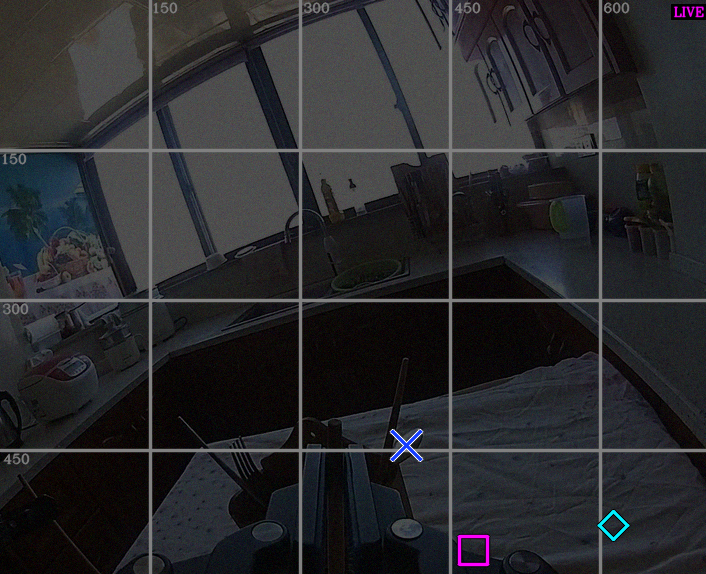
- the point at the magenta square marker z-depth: 30.5 cm.
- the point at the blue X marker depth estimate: 27.9 cm.
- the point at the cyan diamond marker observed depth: 26.0 cm.
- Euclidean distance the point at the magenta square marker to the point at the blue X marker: 16.1 cm.
